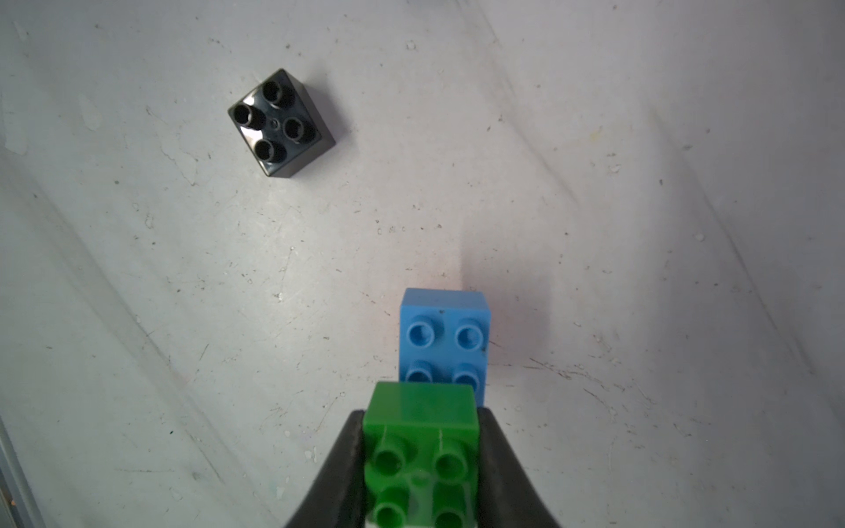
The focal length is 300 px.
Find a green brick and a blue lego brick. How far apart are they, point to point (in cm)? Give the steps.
Green brick: pixel (420, 419), depth ≈ 7.7 cm
Blue lego brick: pixel (444, 320), depth ≈ 10.1 cm
Difference across the image ≈ 2.1 cm
Depth difference = 10.1 − 7.7 = 2.4 cm
Distance = √(difference across the image² + depth difference²) = √(2.1² + 2.4²) = 3.2 cm
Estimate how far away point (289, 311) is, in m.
0.169
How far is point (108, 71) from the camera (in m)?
0.149
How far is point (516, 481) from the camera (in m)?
0.065
